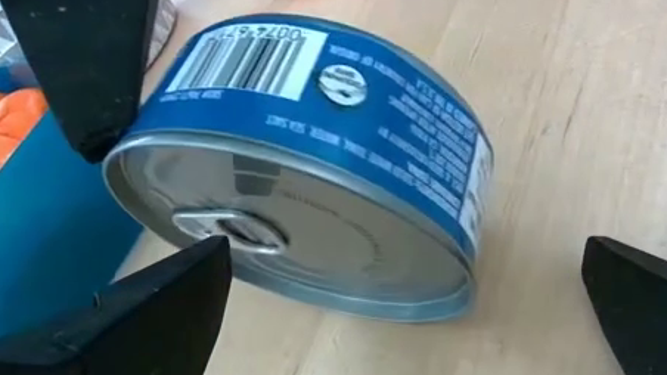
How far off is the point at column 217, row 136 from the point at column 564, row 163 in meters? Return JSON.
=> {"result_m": 0.093}
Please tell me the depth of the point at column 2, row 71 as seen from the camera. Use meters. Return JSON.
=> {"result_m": 0.334}
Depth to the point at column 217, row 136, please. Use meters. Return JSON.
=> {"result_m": 0.081}
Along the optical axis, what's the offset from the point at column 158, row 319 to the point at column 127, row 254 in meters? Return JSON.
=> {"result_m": 0.155}
